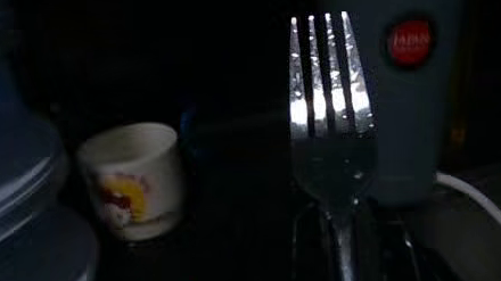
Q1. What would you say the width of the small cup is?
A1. 3.1 in.

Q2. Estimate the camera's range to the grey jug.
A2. 14.9 in.

